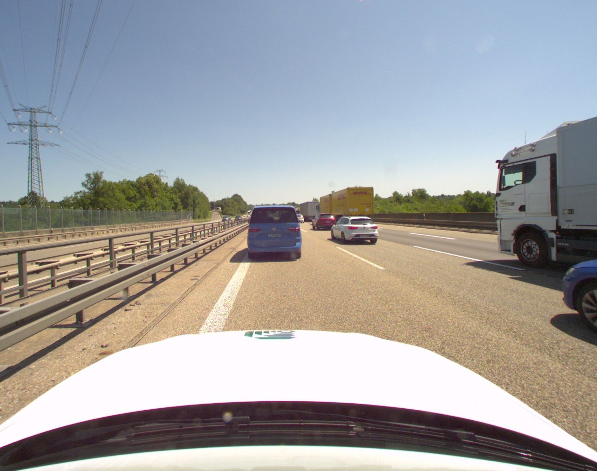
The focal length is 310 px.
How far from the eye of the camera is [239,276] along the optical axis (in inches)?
303

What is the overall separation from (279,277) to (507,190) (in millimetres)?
7637

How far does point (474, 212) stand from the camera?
26874 mm

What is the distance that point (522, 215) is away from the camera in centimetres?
977

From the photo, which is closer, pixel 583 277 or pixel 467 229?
pixel 583 277

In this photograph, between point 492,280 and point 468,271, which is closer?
point 492,280

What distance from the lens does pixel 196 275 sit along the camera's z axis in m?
7.31

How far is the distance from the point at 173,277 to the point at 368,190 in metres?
26.0

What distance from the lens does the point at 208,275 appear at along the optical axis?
7.78 m

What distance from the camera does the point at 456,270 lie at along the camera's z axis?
8823 millimetres

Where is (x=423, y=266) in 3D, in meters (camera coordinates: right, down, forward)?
(3.48, 0.85, 9.40)

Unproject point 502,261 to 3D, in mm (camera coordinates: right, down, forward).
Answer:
(6146, 743, 10337)

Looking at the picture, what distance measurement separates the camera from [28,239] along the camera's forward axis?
87.7ft

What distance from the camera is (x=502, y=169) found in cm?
1041

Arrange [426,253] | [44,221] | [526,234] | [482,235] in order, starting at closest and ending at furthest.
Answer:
[526,234] → [426,253] → [482,235] → [44,221]

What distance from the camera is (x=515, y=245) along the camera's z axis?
402 inches

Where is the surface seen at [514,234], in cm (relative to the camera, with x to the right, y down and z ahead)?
(645, -6, 1023)

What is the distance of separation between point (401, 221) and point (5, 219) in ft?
139

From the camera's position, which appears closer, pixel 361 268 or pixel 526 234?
pixel 361 268

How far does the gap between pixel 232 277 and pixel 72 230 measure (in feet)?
124

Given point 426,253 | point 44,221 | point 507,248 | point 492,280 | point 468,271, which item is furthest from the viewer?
point 44,221

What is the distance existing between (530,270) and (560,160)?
2.82 meters

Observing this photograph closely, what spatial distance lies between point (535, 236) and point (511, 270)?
1.27 metres
